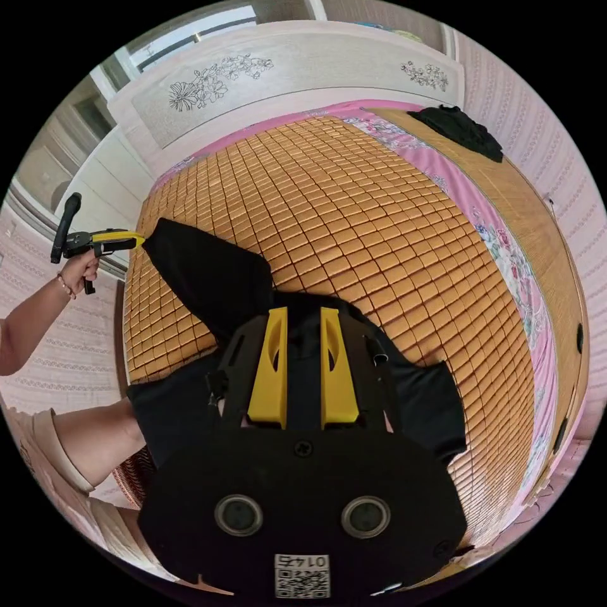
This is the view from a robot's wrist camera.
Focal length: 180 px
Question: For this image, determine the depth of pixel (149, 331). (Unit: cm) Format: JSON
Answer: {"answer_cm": 25.0}

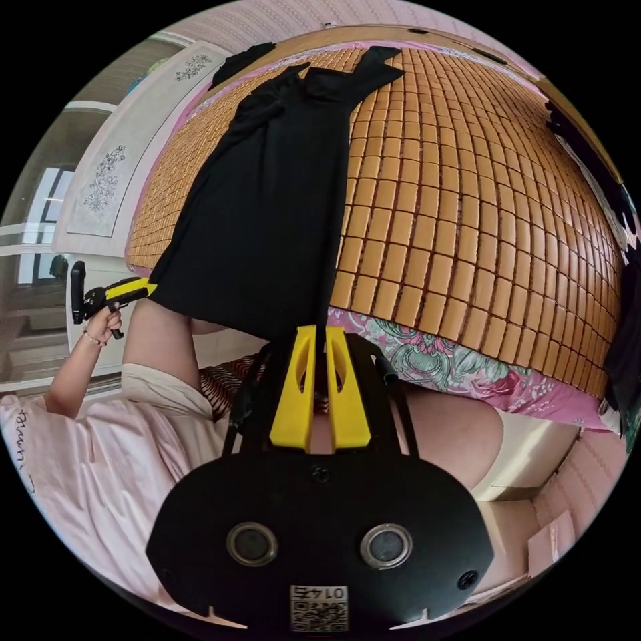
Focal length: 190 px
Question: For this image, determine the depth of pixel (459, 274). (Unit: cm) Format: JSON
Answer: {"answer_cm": 14.2}

